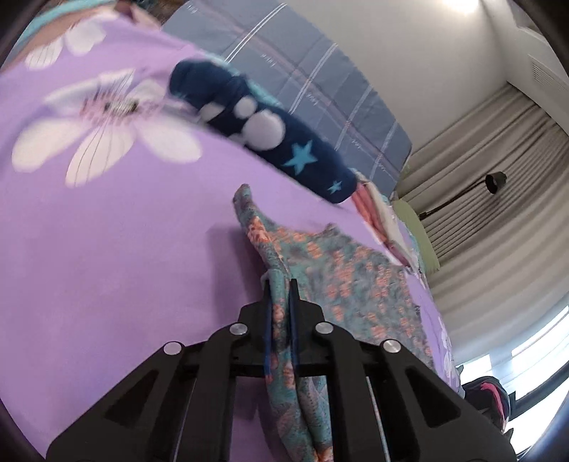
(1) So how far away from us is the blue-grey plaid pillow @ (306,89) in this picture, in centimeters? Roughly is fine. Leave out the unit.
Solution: 74
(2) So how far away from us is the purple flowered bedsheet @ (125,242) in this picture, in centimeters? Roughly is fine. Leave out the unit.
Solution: 11
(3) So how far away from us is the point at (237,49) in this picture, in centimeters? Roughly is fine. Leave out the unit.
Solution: 53
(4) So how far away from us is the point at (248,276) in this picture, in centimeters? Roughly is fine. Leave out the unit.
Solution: 16
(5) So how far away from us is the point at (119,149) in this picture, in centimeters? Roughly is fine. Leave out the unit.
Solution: 14
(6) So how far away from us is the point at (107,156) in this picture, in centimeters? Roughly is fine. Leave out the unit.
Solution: 13
